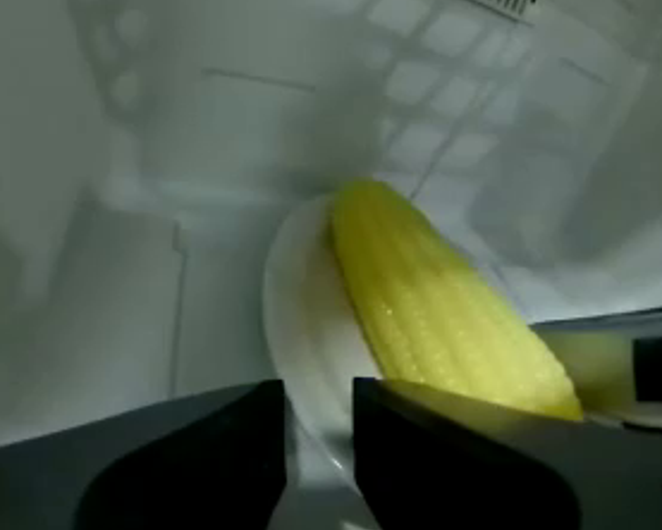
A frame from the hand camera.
The spot at pixel x=68, y=204 is less than 20 centimetres from camera, true? (Y/N)

Y.

Using depth, how far is the spot at pixel x=577, y=137 from the spot at pixel x=617, y=5, in cm? Answer in a sentence.

The distance from the spot at pixel x=577, y=137 to the spot at pixel x=617, y=5 is 9.8 centimetres.

Identify the one closer to the camera: the spot at pixel x=586, y=156 or the spot at pixel x=617, y=5. Answer in a sentence.

In this photo, of the spot at pixel x=586, y=156 and the spot at pixel x=617, y=5, the one closer to the camera is the spot at pixel x=617, y=5.

I need to know which is nearer the camera, the spot at pixel x=268, y=58 or the spot at pixel x=572, y=273. Answer in a sentence.

Checking the spot at pixel x=268, y=58 against the spot at pixel x=572, y=273, the one with less depth is the spot at pixel x=268, y=58.

Distance from camera: which is greater, the spot at pixel x=29, y=354 or the spot at pixel x=577, y=137? Answer in a sentence.

In this photo, of the spot at pixel x=29, y=354 and the spot at pixel x=577, y=137, the more distant one is the spot at pixel x=577, y=137.

What is the direct line distance between the spot at pixel x=586, y=156 and the spot at pixel x=572, y=273, in cm? Answer in a sentence.

As the crow flies, the spot at pixel x=586, y=156 to the spot at pixel x=572, y=273 is 9.4 centimetres.

how far away is the spot at pixel x=68, y=204 from the spot at pixel x=268, y=58
(Unit: cm) Answer in a sentence.

Taking depth into account, the spot at pixel x=268, y=58 and the spot at pixel x=68, y=204 are 11.5 centimetres apart.

